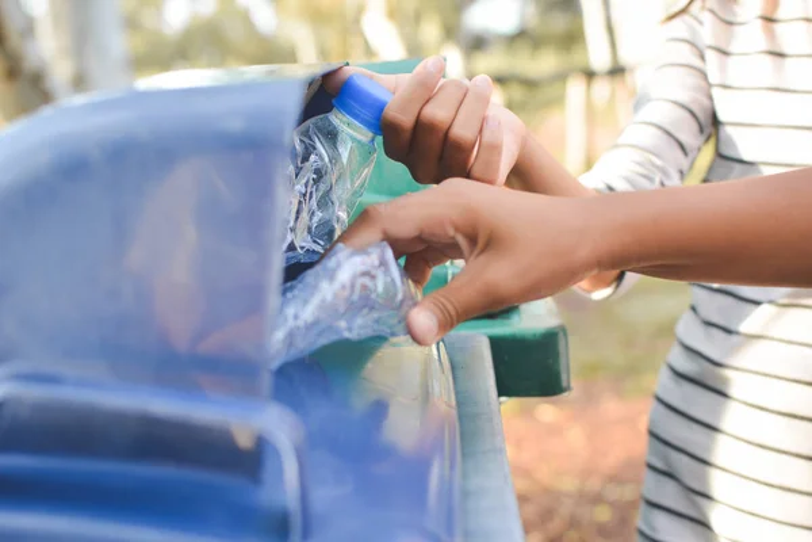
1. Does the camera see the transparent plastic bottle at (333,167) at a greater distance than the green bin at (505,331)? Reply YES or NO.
NO
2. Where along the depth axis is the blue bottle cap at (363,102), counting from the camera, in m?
0.61 meters
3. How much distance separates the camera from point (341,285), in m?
0.53 meters
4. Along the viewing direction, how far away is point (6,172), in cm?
49 centimeters
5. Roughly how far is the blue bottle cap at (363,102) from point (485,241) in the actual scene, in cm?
11 centimeters
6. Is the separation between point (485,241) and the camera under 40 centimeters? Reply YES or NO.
NO
